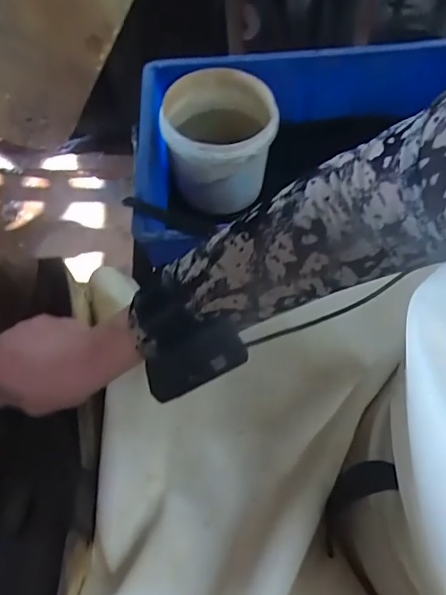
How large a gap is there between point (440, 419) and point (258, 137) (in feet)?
1.591

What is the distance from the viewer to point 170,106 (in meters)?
0.727

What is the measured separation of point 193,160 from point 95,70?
2.596 feet

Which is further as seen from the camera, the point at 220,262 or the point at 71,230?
the point at 71,230

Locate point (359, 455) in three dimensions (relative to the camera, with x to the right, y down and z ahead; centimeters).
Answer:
(10.3, 12.0, 36.9)

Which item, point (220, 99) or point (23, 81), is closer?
point (220, 99)

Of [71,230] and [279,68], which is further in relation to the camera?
[71,230]

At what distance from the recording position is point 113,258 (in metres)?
1.675

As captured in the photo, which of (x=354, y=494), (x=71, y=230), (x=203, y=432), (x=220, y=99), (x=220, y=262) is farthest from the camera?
(x=71, y=230)

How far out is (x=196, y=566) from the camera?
0.385 meters

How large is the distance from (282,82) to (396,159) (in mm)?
623

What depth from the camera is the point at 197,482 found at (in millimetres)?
422

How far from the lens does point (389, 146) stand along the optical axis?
0.277m

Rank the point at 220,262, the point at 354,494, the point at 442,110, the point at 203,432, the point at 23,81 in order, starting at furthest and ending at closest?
the point at 23,81 → the point at 203,432 → the point at 220,262 → the point at 354,494 → the point at 442,110

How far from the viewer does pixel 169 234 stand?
595 mm

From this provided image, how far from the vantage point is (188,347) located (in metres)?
0.351

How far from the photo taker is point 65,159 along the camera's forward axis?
1.628 meters

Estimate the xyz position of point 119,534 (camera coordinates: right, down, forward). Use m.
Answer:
(-0.088, 0.201, 0.413)

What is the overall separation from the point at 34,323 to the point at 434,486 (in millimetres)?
323

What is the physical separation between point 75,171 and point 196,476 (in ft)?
4.698

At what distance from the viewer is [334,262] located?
0.323 metres

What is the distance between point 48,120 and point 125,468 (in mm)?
1324

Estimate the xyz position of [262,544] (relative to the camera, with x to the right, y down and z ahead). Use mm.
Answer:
(29, 178, 350)
